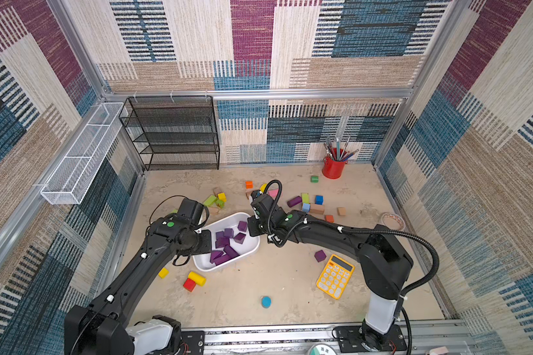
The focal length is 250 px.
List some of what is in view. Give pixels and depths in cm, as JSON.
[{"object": "yellow cylinder block", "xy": [201, 281], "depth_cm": 85.5}, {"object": "purple cube by calculator", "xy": [320, 257], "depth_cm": 90.7}, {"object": "red pen cup", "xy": [333, 169], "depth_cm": 116.8}, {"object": "yellow calculator", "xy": [334, 279], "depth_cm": 86.2}, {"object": "blue round block", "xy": [266, 301], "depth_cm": 81.3}, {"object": "red cube block", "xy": [189, 284], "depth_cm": 85.9}]
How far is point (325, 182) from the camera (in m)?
1.164
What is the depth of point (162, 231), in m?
0.566
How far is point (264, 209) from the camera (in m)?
0.700
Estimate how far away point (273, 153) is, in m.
1.230
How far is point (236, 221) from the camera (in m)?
0.947
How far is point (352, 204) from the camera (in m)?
1.082
